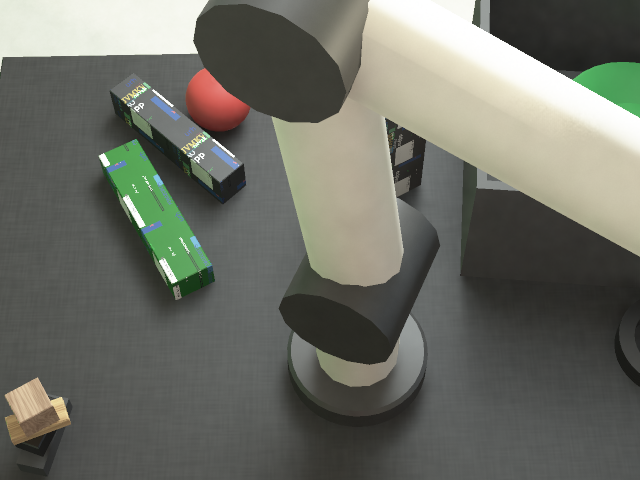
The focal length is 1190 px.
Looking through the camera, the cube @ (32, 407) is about 1.10 meters away.
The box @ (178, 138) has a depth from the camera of 1.32 meters.
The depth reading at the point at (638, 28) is 1.35 meters.
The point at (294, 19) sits 0.72 meters from the camera.
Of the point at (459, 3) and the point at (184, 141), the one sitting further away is the point at (459, 3).
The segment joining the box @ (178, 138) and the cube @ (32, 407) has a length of 0.36 meters.
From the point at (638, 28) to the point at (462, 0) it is 1.41 meters.
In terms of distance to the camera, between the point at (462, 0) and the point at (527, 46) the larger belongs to the point at (462, 0).
